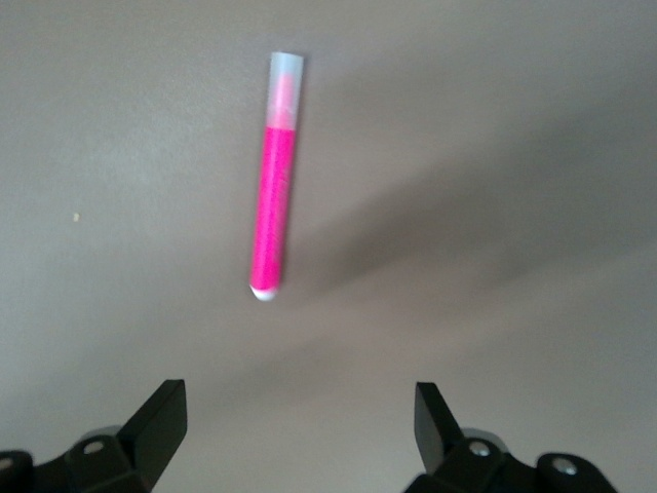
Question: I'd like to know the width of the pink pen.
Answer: 1.5 centimetres.

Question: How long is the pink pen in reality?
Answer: 13.2 centimetres.

